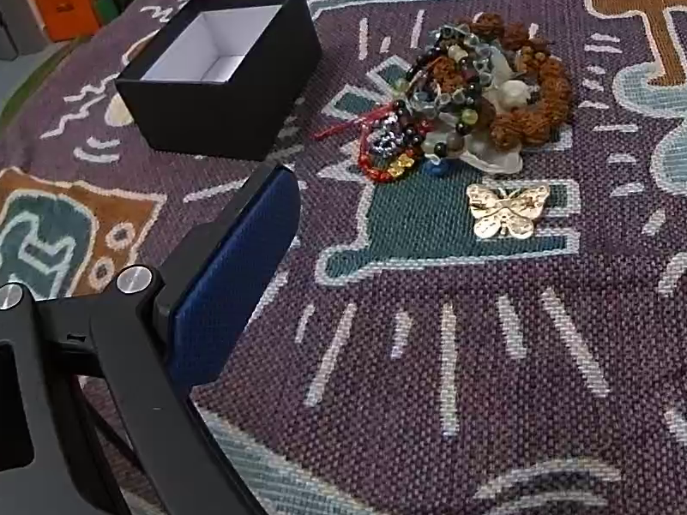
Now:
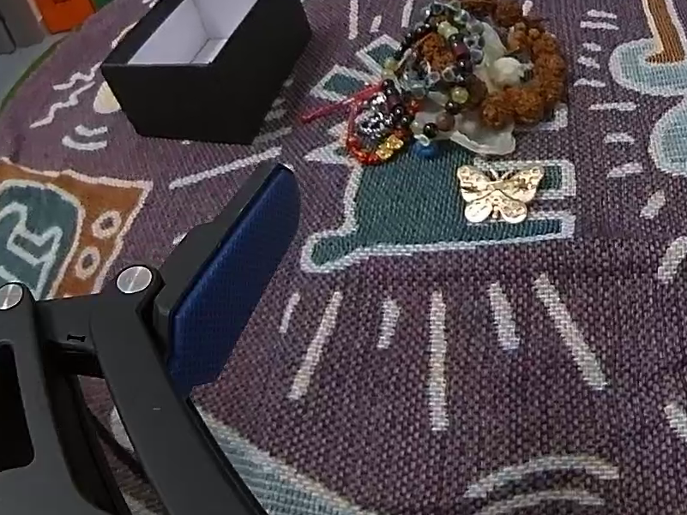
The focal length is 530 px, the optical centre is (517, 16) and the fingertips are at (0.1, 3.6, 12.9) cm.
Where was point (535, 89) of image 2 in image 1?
[542, 111]
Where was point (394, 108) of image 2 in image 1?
[406, 128]
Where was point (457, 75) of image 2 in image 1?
[467, 97]
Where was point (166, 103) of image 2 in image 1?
[180, 118]
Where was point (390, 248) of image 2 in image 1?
[403, 263]
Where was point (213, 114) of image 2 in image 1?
[226, 130]
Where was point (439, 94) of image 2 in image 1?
[449, 115]
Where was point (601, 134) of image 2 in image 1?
[605, 154]
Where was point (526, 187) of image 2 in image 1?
[533, 204]
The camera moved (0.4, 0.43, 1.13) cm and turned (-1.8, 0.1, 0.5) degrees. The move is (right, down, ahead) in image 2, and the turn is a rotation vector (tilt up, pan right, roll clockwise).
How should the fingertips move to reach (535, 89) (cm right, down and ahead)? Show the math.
Same point in image 1: (542, 111)
Lens distortion: small
Without the rotation = (542, 111) rotated by (1.8, -0.1, -0.5) degrees = (542, 94)
Parallax in x = 542 − 535 = 7 px, too small to triangulate
Estimated depth ≈ 28.4 cm
Right of the camera = (x − centre x) × depth ÷ focal length = (535 − 517) × 28.4 ÷ 530 = 1.0 cm
Down from the camera = (y − centre y) × depth ÷ focal length = (89 − 16) × 28.4 ÷ 530 = 3.9 cm
Offset = (right, down, depth) − fingertips = (1.0, 3.9, 28.4) − (0.1, 3.6, 12.9) = (0.9, 0.3, 15.5) cm
Between the fingers? no
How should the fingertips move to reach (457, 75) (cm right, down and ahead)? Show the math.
Same point in image 1: (467, 97)
Lens distortion: small
Without the rotation = (467, 97) rotated by (1.8, -0.1, -0.5) degrees = (467, 80)
Parallax in x = 467 − 457 = 10 px
Pixels from centre = 467 − 517 = -50 px
Depth = (focal length × move right − pixels from centre × move ahead) ÷ parallax = (530 × 0.4 − (-50) × 1.13) ÷ 10 = (212 − (-56.5)) ÷ 10 = 268.5 ÷ 10 = 26.9 cm
Right of the camera = (x − centre x) × depth ÷ focal length = (457 − 517) × 26.9 ÷ 530 = -3.0 cm
Down from the camera = (y − centre y) × depth ÷ focal length = (75 − 16) × 26.9 ÷ 530 = 3.0 cm
Offset = (right, down, depth) − fingertips = (-3.0, 3.0, 26.9) − (0.1, 3.6, 12.9) = (-3.1, -0.6, 14.0) cm
Between the fingers? no
